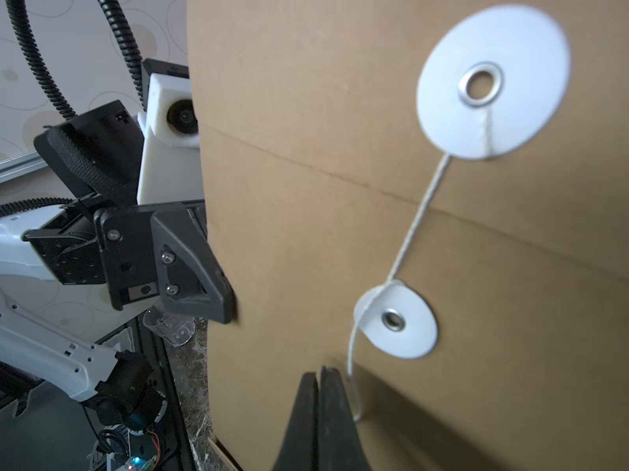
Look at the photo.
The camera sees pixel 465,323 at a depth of seven centimetres.
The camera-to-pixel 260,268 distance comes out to twelve centimetres.
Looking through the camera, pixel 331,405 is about eight centimetres away.
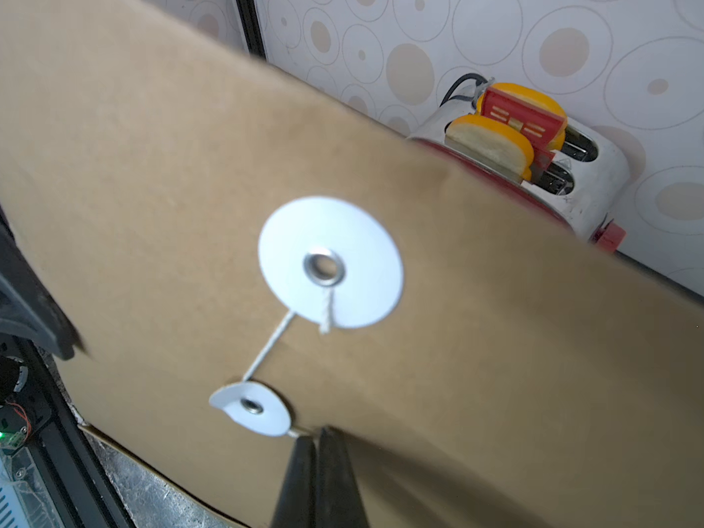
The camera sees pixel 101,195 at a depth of seven centimetres.
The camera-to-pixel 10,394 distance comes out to forty-three centimetres.
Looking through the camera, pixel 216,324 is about eight centimetres away.
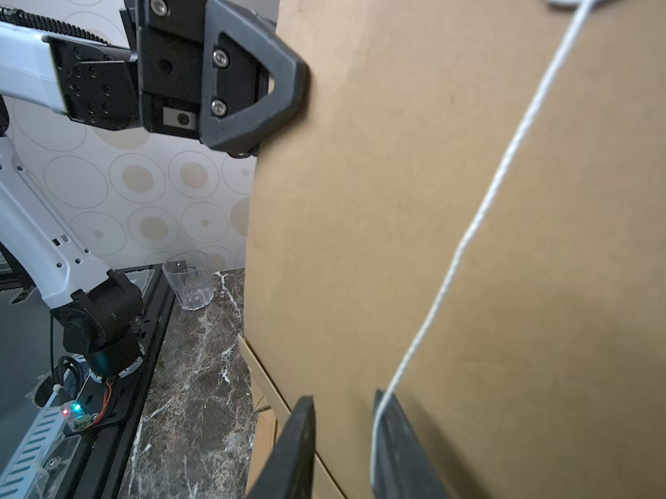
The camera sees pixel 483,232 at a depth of seven centimetres.
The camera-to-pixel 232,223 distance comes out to seventy-two centimetres.
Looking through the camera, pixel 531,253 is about six centimetres away.
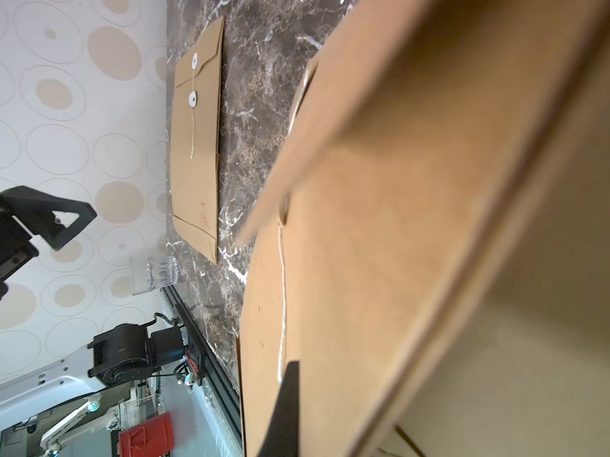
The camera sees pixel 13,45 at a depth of fifty-two centimetres.
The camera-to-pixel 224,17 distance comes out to thirty-five centimetres.
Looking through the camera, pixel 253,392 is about twenty-one centimetres away.
